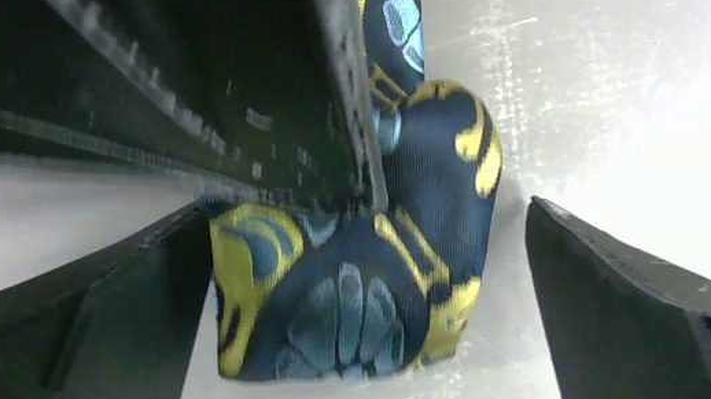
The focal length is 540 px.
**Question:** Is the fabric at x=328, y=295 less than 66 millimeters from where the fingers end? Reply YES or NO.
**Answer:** YES.

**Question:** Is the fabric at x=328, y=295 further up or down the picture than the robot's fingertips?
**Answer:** Down.

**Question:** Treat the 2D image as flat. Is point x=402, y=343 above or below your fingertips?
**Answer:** Below.

